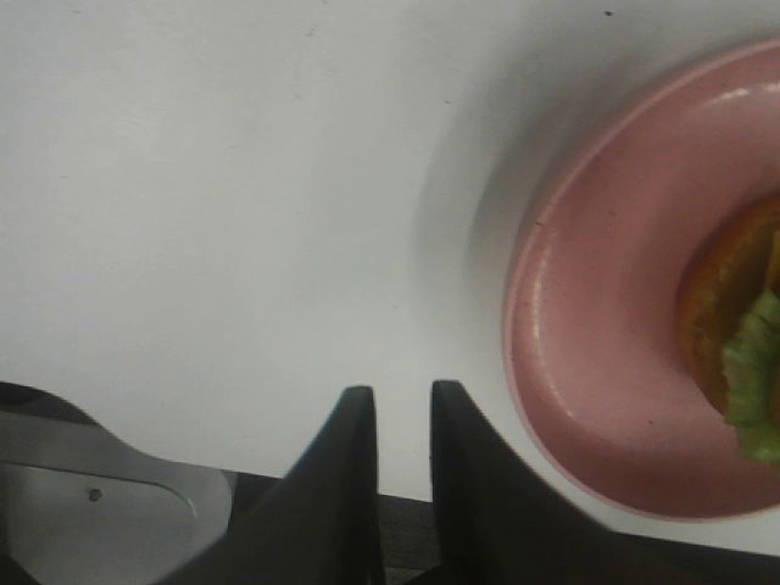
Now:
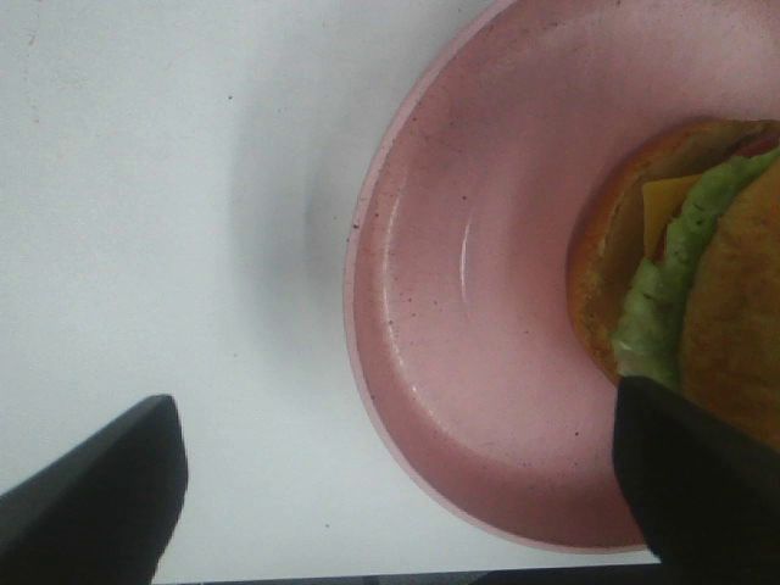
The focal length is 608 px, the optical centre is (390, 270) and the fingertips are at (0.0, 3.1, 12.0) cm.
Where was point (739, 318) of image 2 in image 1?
out of view
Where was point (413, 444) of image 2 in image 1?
[530, 400]
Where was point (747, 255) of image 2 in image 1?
out of view
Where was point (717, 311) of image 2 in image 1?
out of view
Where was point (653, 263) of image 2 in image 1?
[774, 294]
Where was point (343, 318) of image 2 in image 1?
[502, 293]
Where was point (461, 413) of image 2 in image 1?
[569, 385]
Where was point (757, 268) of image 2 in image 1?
out of view
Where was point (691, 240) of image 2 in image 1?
out of view
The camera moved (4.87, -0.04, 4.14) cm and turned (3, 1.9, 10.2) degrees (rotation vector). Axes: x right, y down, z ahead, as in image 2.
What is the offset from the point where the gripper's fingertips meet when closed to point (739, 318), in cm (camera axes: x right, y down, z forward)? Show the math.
Match in image 1: out of view, so can't triangulate
Depth ≈ 15.2 cm
Right of the camera = (x - centre x) * depth / focal length = (739 - 390) * 15.2 / 608 = 8.7 cm
Down from the camera = (y - centre y) * depth / focal length = (318 - 270) * 15.2 / 608 = 1.2 cm
Offset = (right, down, depth) - fingertips = (8.7, 1.2, 15.2) - (0.0, 3.1, 12.0) = (8.7, -1.9, 3.2) cm
Between the fingers? no
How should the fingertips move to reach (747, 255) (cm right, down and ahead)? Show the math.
Match in image 1: out of view, so can't triangulate
Depth ≈ 15.3 cm
Right of the camera = (x - centre x) * depth / focal length = (747 - 390) * 15.3 / 608 = 9.0 cm
Down from the camera = (y - centre y) * depth / focal length = (255 - 270) * 15.3 / 608 = -0.4 cm
Offset = (right, down, depth) - fingertips = (9.0, -0.4, 15.3) - (0.0, 3.1, 12.0) = (9.0, -3.5, 3.3) cm
Between the fingers? no
